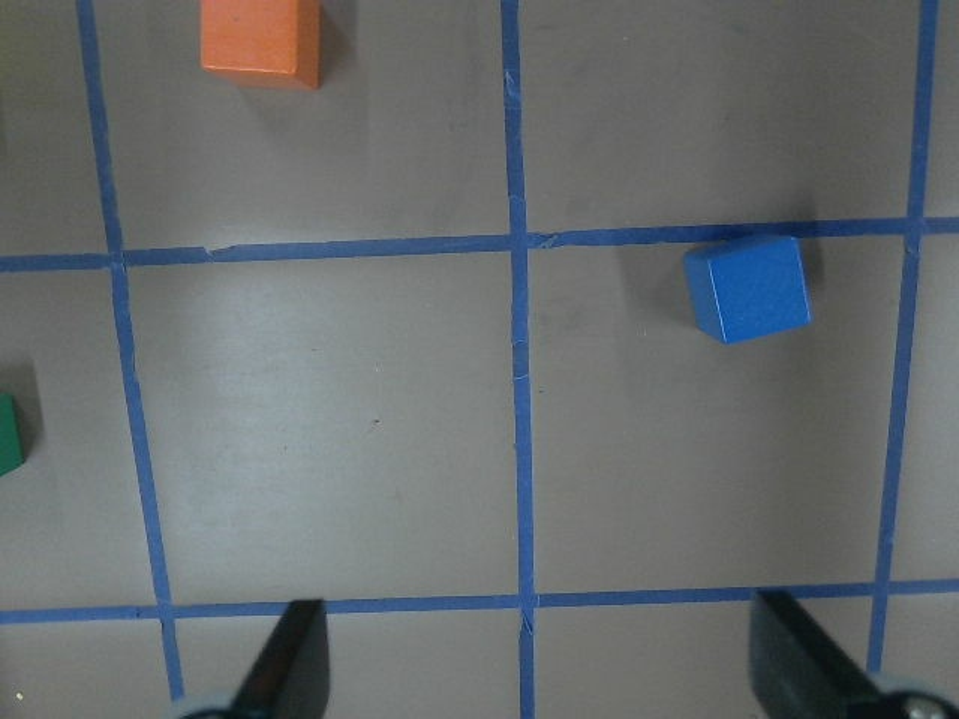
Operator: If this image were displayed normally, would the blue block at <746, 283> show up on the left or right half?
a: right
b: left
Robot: a
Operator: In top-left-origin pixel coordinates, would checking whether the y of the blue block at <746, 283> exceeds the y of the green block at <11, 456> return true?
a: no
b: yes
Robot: a
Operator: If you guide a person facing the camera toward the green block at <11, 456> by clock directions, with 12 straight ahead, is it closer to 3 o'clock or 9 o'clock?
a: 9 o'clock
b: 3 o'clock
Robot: b
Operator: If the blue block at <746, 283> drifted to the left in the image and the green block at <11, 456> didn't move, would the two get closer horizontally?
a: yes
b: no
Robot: a
